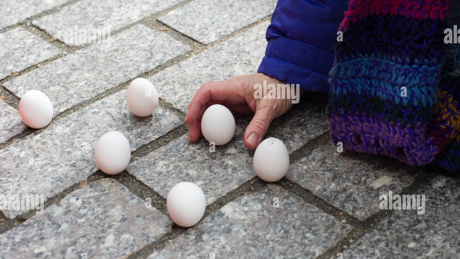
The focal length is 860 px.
Give your best guess for how wide the white egg at (186, 204) is. Answer: around 0.047 m
